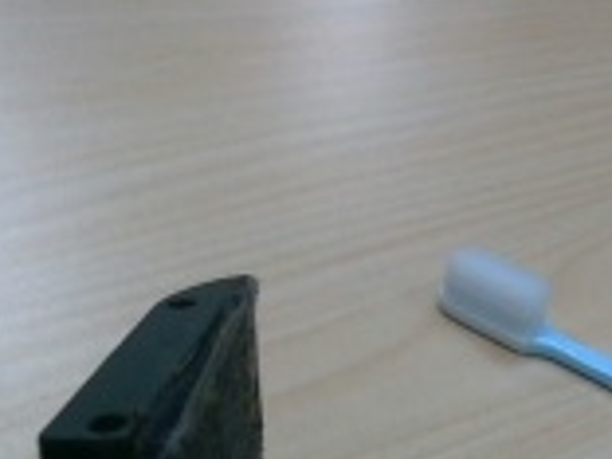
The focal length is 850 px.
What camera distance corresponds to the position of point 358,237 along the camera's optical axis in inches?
10.05

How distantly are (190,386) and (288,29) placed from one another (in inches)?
14.34

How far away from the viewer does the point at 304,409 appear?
0.631 ft

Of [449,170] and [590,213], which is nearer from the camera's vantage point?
[590,213]

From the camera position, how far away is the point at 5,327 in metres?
0.228

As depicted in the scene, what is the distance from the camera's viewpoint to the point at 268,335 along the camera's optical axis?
0.217m

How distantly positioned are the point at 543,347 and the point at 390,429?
0.045m

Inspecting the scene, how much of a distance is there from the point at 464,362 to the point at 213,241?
0.090 metres

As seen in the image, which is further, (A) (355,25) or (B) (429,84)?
(A) (355,25)

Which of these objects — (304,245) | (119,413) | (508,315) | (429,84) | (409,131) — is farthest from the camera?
(429,84)

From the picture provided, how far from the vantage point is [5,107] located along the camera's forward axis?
1.150ft

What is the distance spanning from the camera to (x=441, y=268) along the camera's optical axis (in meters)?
0.240

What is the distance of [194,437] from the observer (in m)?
0.076

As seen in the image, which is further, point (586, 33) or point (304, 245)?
point (586, 33)

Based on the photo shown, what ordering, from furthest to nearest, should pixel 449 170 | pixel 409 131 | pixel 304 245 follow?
pixel 409 131, pixel 449 170, pixel 304 245

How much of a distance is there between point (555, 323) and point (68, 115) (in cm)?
20.9

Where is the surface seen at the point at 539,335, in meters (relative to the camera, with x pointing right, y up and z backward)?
(0.058, -0.026, -0.203)

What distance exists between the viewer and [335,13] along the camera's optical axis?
443 millimetres

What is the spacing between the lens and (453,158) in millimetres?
297

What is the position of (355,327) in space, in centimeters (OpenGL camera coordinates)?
(1.3, -2.5, -21.8)

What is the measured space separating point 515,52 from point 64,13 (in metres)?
0.223

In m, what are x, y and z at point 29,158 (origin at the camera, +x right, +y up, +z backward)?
(-0.092, 0.023, -0.310)

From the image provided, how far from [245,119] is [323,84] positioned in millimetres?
46
